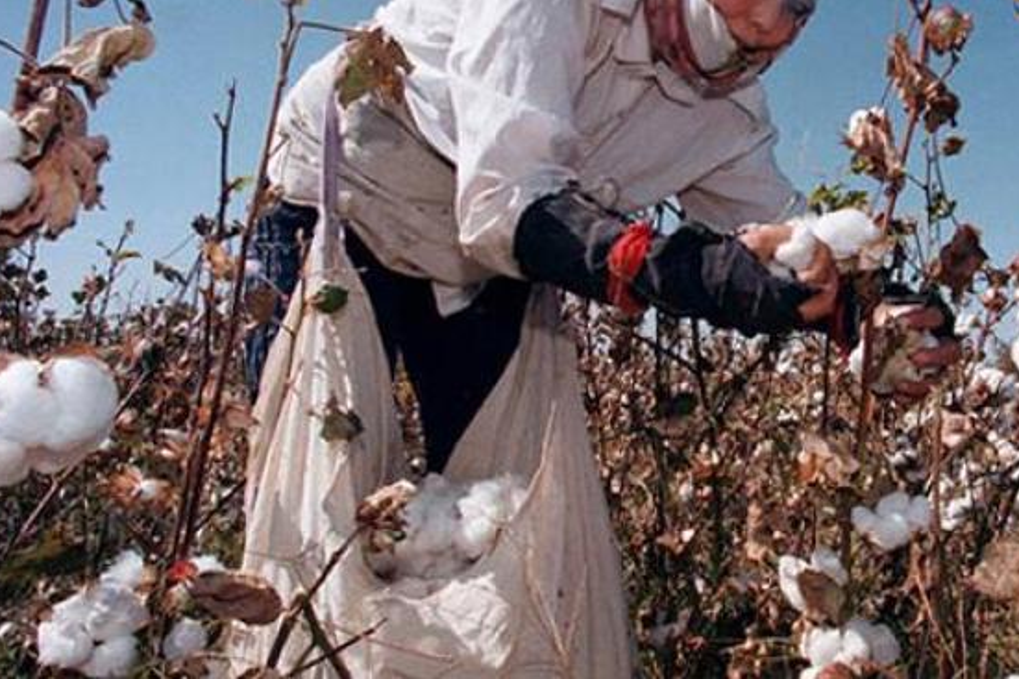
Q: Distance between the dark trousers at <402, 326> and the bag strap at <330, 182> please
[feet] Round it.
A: 1ft
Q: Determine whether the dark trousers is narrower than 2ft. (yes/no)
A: yes
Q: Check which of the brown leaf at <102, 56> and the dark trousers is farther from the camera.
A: the dark trousers
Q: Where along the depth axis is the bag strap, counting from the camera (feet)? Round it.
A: 7ft
